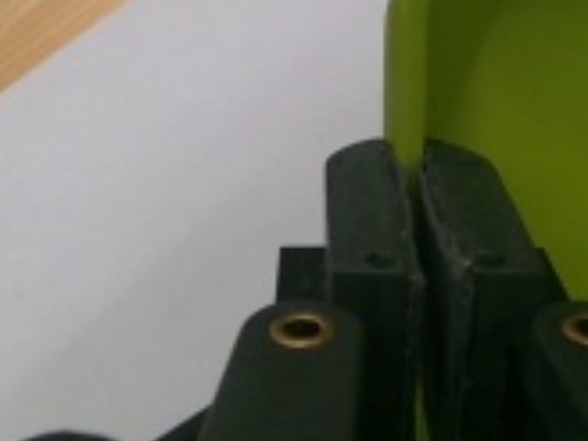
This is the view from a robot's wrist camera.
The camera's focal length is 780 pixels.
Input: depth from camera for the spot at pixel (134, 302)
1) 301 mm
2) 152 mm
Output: 1) 301 mm
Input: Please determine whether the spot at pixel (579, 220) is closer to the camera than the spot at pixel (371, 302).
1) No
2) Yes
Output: 1) No
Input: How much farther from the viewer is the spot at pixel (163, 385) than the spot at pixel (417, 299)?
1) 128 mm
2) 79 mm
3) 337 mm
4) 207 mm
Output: 4) 207 mm
